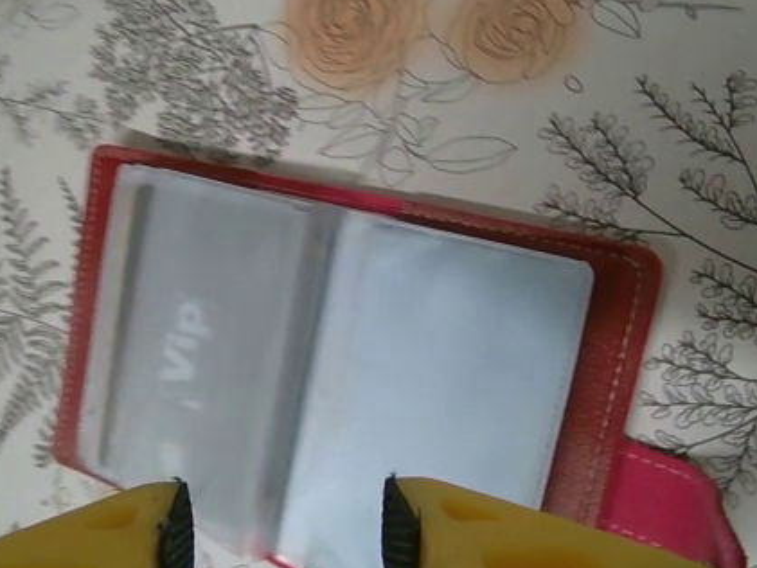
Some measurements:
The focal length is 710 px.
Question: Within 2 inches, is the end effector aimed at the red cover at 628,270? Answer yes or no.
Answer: No.

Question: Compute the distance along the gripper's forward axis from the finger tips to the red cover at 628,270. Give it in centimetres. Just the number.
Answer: 6.0

